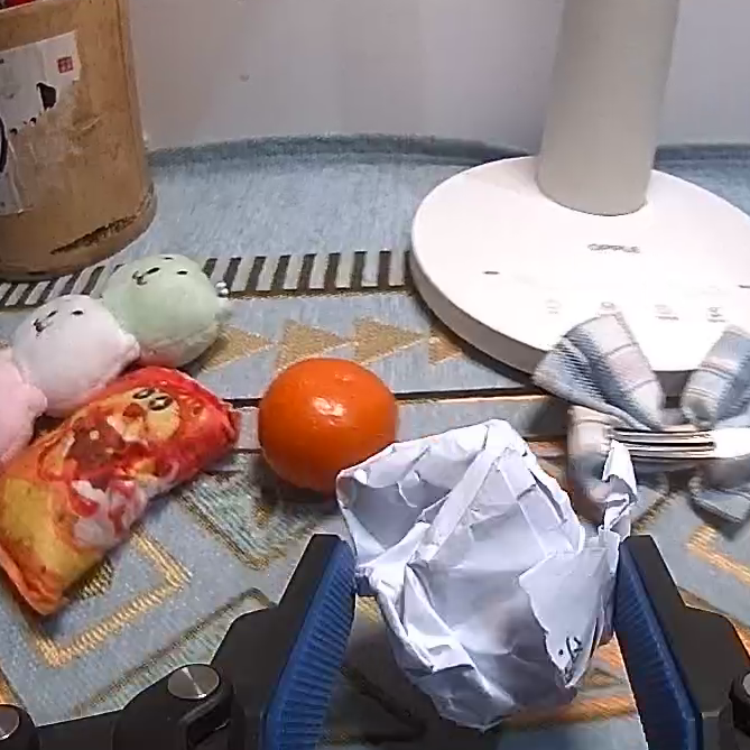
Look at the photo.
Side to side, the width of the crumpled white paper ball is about 0.042 m.
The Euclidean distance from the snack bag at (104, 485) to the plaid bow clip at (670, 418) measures 0.163 m.
